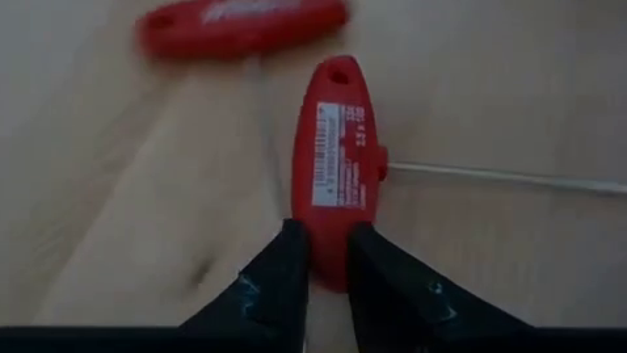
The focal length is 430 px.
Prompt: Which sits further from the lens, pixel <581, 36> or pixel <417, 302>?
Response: pixel <581, 36>

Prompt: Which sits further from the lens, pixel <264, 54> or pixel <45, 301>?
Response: pixel <264, 54>

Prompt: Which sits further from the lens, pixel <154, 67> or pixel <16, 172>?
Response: pixel <154, 67>

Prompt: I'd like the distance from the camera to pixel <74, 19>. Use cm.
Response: approximately 17.1 centimeters

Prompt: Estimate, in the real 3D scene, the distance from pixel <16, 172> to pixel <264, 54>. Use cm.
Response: approximately 9.8 centimeters

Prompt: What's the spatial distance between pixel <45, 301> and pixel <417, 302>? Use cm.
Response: approximately 11.2 centimeters

